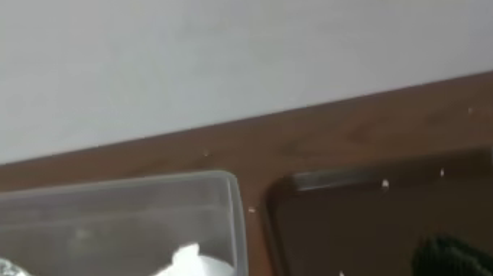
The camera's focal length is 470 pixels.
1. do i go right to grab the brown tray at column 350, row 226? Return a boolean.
True
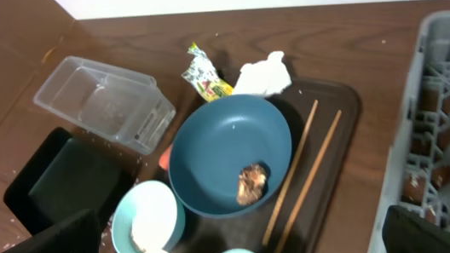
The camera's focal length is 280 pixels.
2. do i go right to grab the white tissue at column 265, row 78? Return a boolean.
True
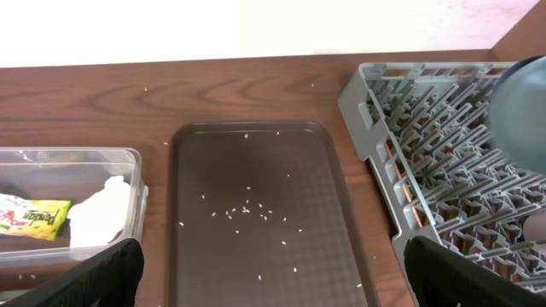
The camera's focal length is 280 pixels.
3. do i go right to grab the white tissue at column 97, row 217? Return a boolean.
False
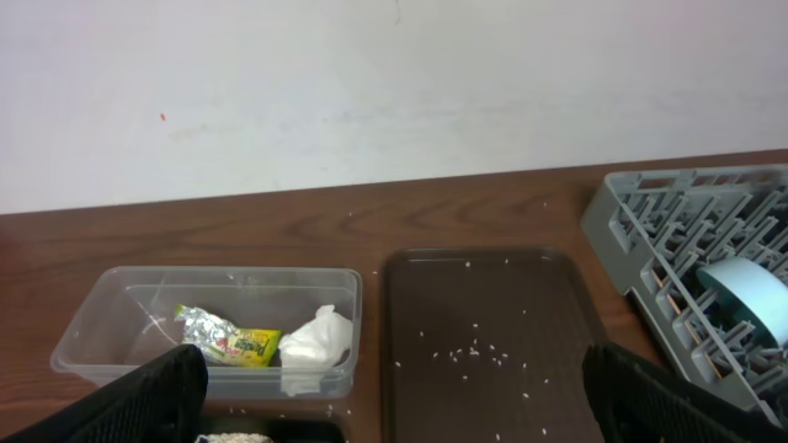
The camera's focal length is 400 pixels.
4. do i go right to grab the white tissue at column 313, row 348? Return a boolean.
False
